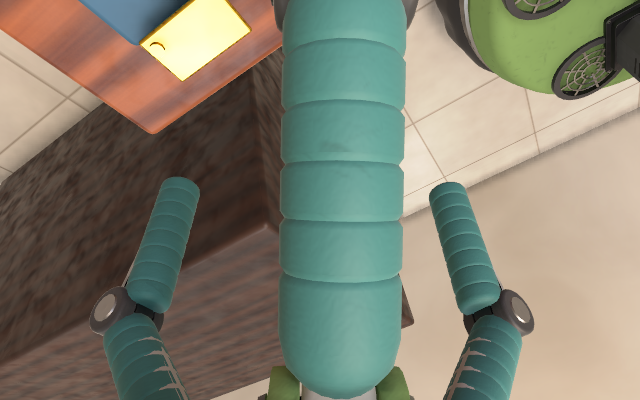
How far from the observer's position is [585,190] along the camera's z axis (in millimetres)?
1190

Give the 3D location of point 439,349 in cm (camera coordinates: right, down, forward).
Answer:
(36.1, 45.2, 119.8)

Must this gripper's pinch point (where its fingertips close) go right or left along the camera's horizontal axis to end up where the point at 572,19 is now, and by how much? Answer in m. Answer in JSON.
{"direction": "right", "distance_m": 0.417}

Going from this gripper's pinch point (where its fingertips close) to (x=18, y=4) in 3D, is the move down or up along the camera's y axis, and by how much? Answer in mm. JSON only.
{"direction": "up", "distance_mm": 130}

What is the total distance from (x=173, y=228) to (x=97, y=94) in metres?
0.32

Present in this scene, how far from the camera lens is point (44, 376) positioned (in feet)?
2.13

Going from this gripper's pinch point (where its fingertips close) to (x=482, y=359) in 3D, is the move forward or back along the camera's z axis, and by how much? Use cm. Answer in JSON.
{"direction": "back", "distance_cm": 2.7}

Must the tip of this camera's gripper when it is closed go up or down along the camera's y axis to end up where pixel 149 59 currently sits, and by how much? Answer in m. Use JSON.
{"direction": "up", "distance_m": 0.106}

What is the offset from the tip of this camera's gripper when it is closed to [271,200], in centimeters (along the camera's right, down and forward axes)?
(-5.6, 2.4, 33.2)

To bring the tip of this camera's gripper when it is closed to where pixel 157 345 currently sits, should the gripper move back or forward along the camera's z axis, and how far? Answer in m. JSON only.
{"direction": "back", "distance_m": 0.025}

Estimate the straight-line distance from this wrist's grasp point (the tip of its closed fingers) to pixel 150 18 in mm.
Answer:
210

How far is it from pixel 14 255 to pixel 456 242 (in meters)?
0.88

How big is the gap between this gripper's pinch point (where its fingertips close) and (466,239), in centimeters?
6.1

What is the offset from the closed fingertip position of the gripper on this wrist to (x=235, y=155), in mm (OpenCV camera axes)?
(-110, -35, 387)

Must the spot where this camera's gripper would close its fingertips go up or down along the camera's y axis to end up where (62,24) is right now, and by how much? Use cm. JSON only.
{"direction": "up", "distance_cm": 12.2}

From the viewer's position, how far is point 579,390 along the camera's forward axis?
0.98 metres

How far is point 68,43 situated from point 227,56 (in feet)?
0.44

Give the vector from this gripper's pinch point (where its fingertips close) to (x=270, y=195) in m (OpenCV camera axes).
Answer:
(-0.057, 0.018, 0.335)

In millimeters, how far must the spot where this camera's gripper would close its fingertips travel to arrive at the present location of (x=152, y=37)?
197

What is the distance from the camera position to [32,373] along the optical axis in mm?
631
